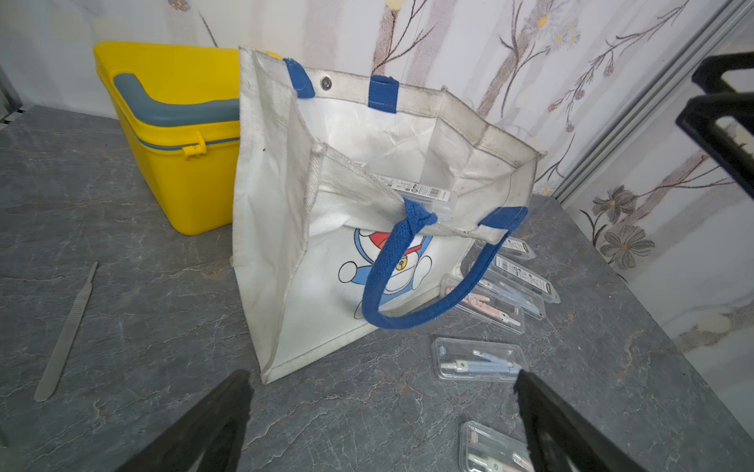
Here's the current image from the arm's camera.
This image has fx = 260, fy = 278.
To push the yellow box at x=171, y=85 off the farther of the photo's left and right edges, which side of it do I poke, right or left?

left

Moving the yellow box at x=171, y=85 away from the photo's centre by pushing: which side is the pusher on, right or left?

right

